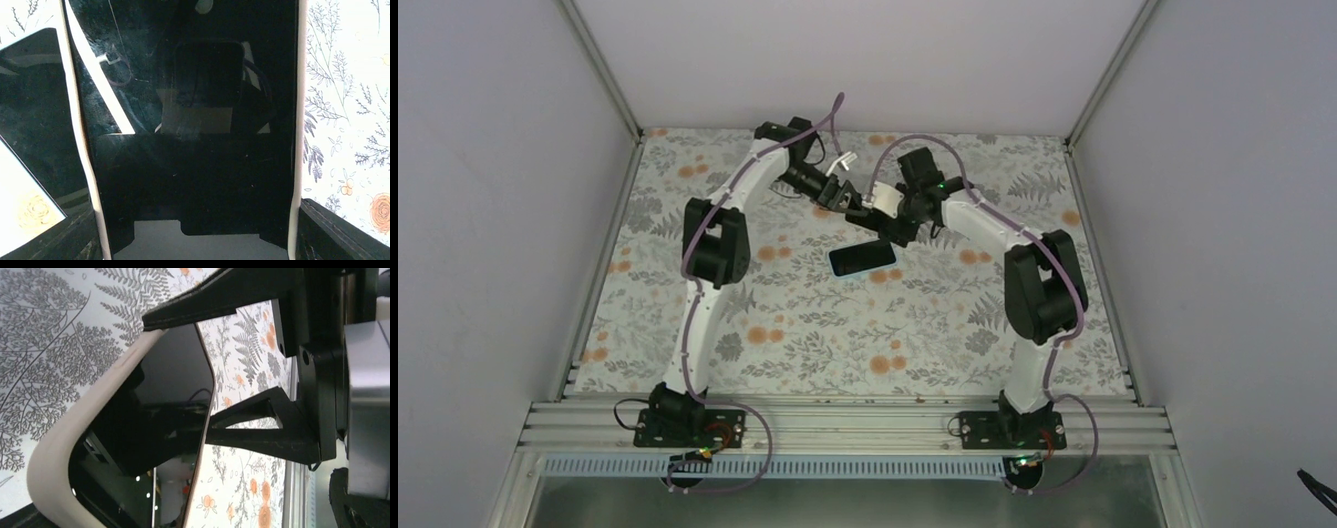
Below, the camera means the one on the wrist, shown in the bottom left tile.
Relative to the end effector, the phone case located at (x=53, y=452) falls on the left.
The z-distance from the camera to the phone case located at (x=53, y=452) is 6.1 cm.
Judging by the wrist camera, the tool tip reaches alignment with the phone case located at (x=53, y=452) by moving up.
